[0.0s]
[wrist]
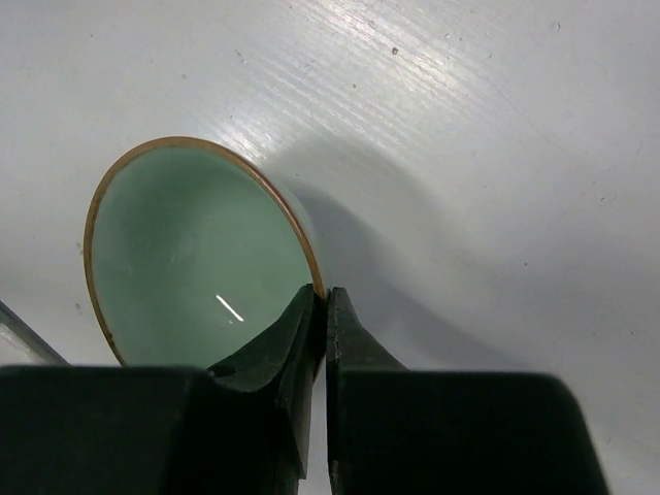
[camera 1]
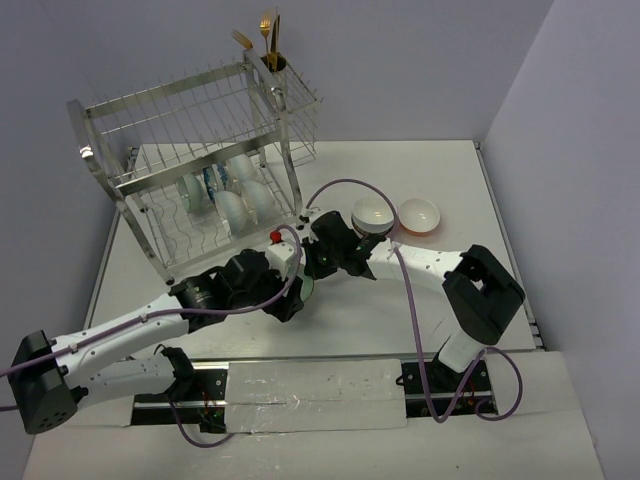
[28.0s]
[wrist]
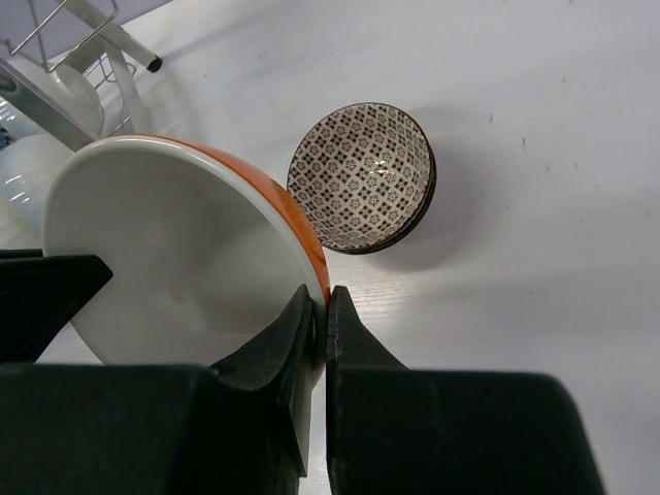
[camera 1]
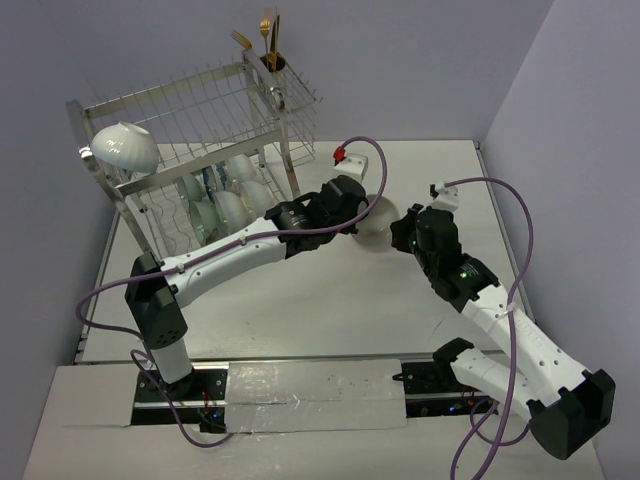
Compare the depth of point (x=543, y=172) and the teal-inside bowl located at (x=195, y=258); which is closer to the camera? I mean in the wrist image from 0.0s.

Point (x=543, y=172).

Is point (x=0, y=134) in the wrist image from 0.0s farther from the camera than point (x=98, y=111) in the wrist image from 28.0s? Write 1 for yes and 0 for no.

0

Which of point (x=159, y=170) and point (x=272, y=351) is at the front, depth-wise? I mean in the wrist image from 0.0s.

Point (x=272, y=351).

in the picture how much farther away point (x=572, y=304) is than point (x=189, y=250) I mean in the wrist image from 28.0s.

11.3 centimetres.

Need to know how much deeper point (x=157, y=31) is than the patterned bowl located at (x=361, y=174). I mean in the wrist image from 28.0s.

20.3 centimetres.

